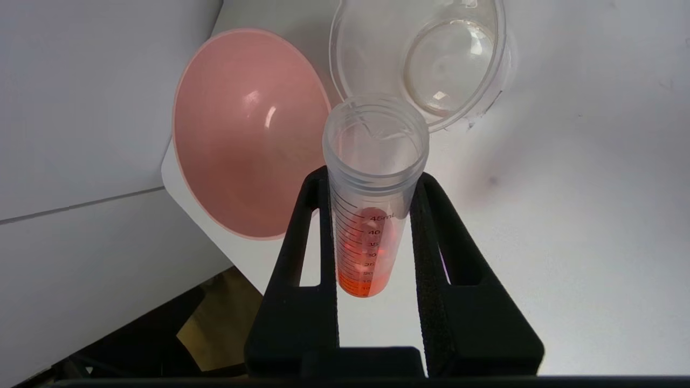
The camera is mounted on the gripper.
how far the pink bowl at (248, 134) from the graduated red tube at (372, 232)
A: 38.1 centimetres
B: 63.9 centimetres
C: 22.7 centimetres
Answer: C
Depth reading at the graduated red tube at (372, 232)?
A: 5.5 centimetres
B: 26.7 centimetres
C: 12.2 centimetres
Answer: C
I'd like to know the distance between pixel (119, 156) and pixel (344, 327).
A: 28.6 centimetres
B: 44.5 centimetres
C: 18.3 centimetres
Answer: A
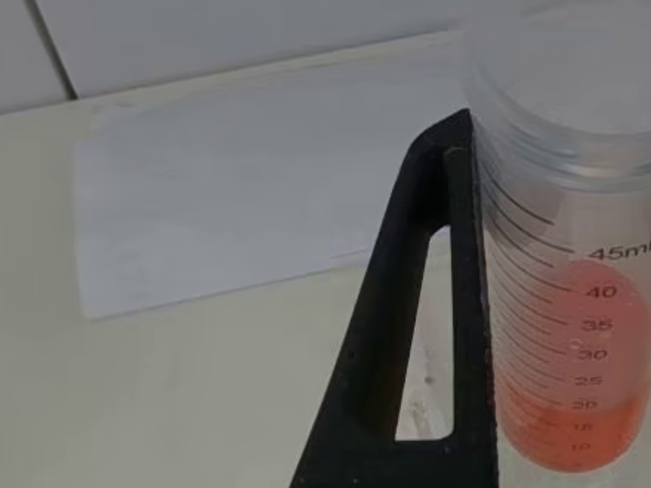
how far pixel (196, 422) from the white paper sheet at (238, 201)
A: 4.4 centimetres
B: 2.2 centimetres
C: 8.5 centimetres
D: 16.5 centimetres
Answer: C
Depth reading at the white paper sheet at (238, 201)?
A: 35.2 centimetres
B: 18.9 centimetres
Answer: A
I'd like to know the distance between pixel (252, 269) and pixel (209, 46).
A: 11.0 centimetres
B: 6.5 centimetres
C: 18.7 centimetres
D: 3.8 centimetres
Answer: A
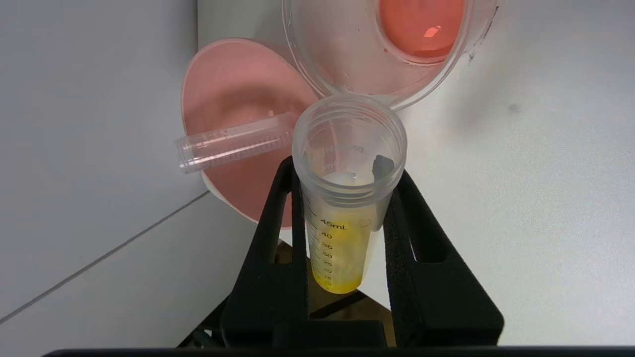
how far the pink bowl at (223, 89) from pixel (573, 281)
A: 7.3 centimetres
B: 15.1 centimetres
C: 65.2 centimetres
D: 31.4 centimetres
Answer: D
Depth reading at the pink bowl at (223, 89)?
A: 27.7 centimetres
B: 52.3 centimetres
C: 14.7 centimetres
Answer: A
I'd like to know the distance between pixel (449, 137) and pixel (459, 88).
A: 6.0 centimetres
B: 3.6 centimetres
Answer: B
